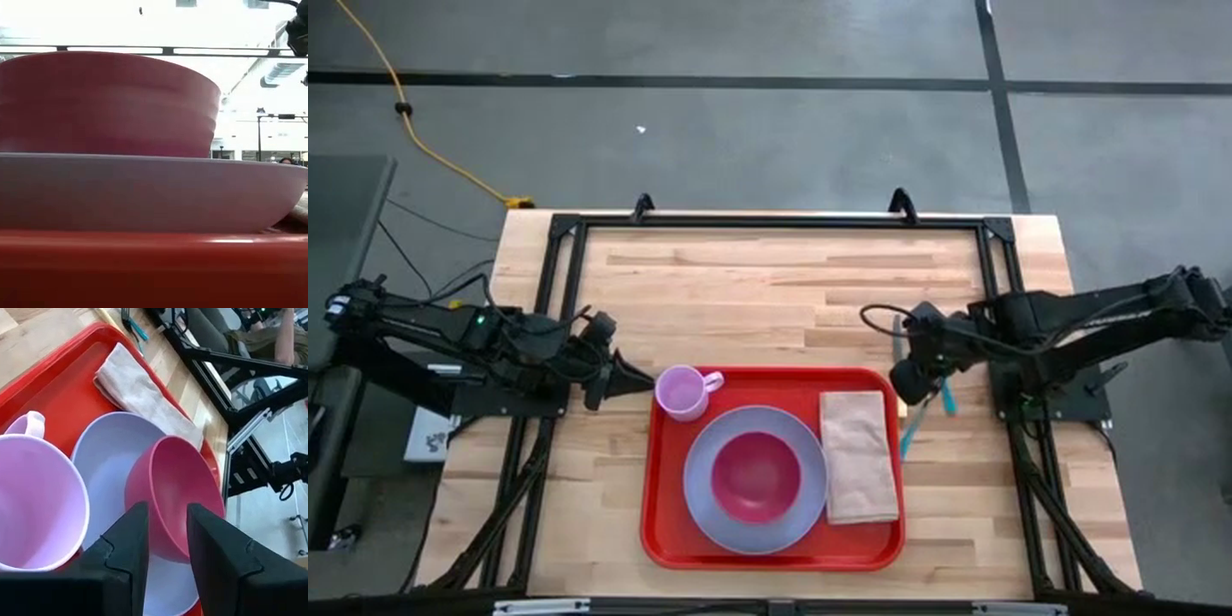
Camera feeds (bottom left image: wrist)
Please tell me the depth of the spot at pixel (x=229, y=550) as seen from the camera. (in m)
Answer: About 0.070m.
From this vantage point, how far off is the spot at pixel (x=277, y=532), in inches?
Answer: About 142.7in.
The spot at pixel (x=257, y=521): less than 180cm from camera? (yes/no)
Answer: No.
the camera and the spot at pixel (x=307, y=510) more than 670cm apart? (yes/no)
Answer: No.
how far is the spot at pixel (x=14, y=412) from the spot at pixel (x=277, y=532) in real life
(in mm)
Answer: About 3848mm.
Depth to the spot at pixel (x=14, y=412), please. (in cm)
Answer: About 28.8cm.
